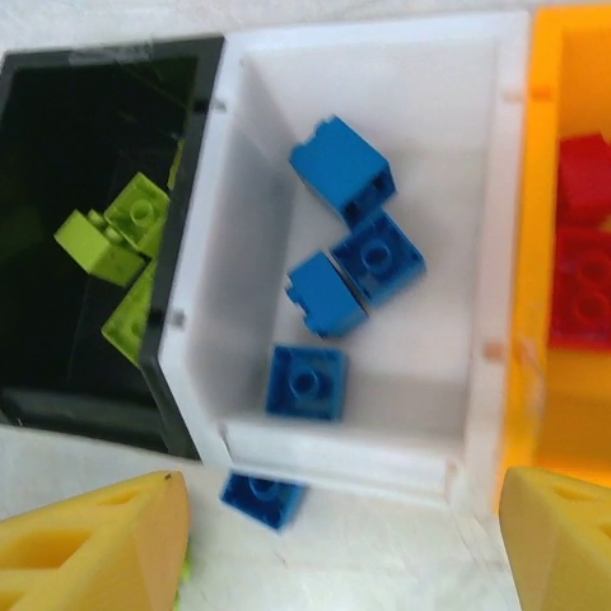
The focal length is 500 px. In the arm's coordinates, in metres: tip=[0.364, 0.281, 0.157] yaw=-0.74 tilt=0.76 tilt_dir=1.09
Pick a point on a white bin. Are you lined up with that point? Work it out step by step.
White bin: at (430, 344)
Spot straight below the gripper: (405, 470)
Error right in the image ~ 0.010 m
Error up in the image ~ 0.055 m
Image right, in the arm's axes = (cos(yaw), sin(yaw)) = (cos(-0.74), sin(-0.74)) = (0.738, -0.674)
Image up, in the arm's axes = (-sin(yaw), cos(yaw)) = (0.674, 0.738)
Move = error right * image right + error up * image up = 0.010 * (0.738, -0.674) + 0.055 * (0.674, 0.738) = (0.044, 0.034) m
New position = tip + move = (0.364, 0.281) + (0.044, 0.034) = (0.408, 0.315) m
Length of the move = sqrt(0.044**2 + 0.034**2) = 0.056 m
Lined up (within 0.02 m)? 0.056 >= 0.02, so no
